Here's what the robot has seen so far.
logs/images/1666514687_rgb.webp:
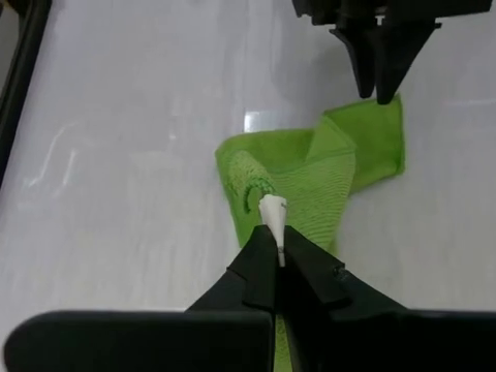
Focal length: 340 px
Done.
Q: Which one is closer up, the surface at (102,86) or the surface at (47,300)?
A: surface at (47,300)
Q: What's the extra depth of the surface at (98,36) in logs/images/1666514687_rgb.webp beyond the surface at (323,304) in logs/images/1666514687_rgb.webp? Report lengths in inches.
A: 17
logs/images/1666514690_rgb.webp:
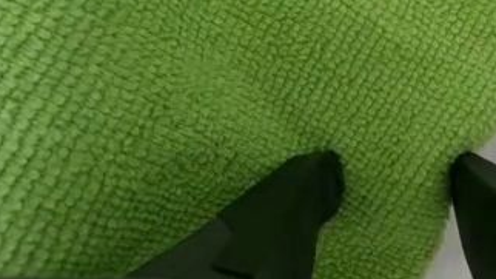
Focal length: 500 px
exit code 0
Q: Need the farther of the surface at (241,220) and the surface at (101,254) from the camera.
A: surface at (101,254)
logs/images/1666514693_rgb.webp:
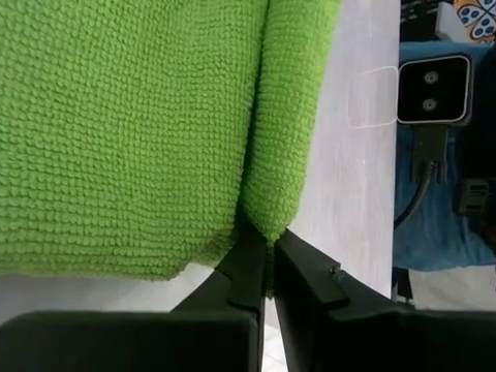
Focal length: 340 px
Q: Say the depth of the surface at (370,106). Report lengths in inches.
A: 8
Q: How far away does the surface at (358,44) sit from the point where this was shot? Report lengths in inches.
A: 7
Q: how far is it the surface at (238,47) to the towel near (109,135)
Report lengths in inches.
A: 2
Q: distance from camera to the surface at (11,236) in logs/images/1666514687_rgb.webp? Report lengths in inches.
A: 16
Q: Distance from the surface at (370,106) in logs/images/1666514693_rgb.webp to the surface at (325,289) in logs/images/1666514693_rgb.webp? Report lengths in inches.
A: 7
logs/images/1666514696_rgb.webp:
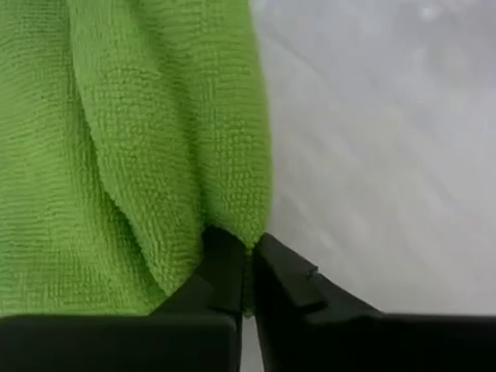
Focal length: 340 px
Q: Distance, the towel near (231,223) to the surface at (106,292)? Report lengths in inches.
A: 2
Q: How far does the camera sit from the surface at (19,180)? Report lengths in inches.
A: 4
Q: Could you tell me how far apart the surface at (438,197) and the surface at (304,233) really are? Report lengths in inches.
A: 2
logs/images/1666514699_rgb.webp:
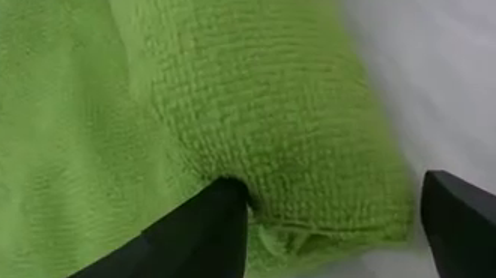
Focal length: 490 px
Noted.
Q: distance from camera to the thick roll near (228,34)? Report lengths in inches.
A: 4
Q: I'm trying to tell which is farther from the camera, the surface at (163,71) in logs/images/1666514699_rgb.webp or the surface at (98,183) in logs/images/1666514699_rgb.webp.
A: surface at (98,183) in logs/images/1666514699_rgb.webp
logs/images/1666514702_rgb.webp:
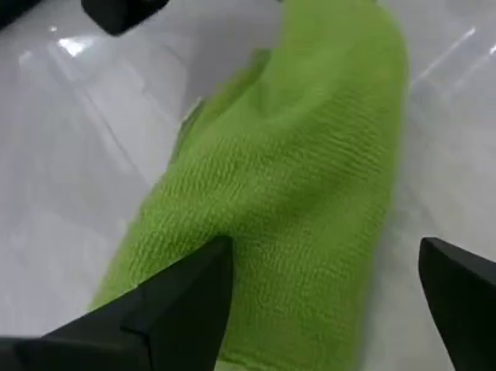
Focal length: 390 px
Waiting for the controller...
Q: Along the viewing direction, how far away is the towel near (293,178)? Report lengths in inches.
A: 5
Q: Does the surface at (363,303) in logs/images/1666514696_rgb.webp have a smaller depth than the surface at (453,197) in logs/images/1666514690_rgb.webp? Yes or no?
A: Yes.
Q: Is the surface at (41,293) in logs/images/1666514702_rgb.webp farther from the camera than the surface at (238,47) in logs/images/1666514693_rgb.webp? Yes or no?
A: Yes.
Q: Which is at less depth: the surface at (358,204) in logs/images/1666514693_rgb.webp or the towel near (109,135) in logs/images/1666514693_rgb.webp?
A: towel near (109,135) in logs/images/1666514693_rgb.webp
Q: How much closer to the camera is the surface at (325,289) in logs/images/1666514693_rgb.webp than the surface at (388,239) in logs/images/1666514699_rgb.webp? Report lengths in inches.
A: 2
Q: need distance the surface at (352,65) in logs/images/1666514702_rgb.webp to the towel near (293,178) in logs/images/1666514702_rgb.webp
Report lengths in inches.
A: 2
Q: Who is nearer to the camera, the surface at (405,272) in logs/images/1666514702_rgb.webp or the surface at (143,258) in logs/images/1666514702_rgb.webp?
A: surface at (143,258) in logs/images/1666514702_rgb.webp
